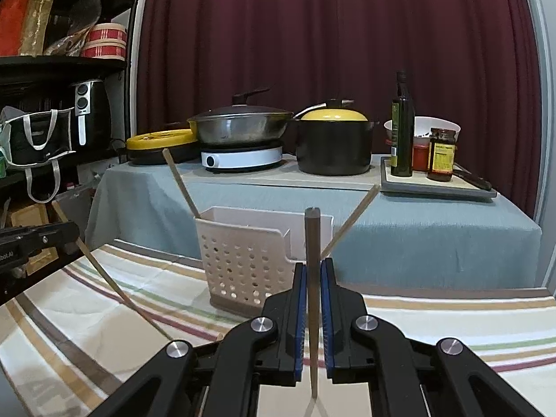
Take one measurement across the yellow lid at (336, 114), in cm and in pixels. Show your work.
True size: about 15.3 cm
Opposite edges: (306, 113), (363, 115)
Size in pixels = sqrt((363 - 306)^2 + (115 - 113)^2) = 57 px
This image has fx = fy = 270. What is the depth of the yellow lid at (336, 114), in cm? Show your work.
Distance = focal length * true size / size in pixels = 270 * 15.3 / 57 = 72.5 cm
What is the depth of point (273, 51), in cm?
101.3
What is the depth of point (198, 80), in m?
1.112
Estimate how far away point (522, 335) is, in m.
0.279
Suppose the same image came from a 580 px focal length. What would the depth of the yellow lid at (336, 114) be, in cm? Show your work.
Distance = focal length * true size / size in pixels = 580 * 15.3 / 57 = 155.7 cm
